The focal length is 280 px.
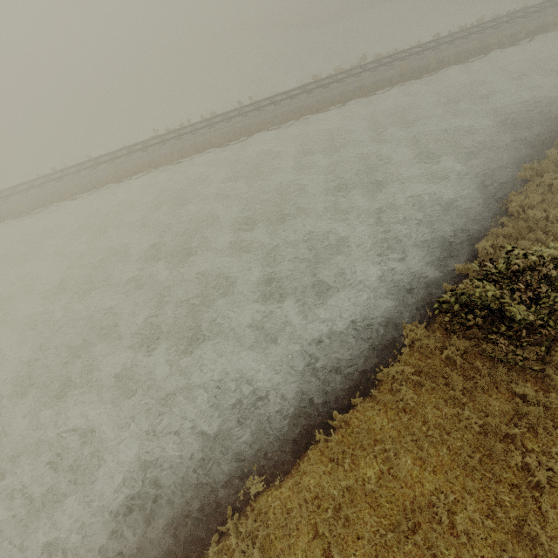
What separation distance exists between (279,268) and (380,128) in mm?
12996

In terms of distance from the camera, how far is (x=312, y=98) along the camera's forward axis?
22.5m

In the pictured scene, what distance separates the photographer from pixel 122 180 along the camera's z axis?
841 inches

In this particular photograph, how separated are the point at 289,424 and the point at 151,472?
13.4 ft

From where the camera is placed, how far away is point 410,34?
31.6 m

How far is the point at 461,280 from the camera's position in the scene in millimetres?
9383

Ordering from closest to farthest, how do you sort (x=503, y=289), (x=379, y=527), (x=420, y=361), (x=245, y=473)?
(x=379, y=527) → (x=503, y=289) → (x=245, y=473) → (x=420, y=361)

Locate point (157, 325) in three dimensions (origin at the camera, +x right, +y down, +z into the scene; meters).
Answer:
(-4.95, 1.90, 11.34)

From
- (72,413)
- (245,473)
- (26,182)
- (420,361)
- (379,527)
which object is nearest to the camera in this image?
(379,527)

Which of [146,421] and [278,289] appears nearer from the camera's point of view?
[146,421]

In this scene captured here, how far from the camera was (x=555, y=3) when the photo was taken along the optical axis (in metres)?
23.9

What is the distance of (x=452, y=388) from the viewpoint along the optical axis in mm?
7324

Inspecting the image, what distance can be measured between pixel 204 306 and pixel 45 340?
24.3 feet

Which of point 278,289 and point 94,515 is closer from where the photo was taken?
point 94,515

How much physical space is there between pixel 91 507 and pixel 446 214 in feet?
51.0

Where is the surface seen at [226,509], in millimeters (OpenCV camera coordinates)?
(-1269, 5547, 6711)

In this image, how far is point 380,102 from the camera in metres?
20.9

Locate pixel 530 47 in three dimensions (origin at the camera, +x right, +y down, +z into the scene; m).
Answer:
(19.55, -17.99, 21.69)

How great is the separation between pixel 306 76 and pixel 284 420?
3333 centimetres

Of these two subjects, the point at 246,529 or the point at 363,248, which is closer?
the point at 246,529

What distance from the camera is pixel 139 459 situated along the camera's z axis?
8.07 m

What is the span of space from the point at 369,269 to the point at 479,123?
12.7m
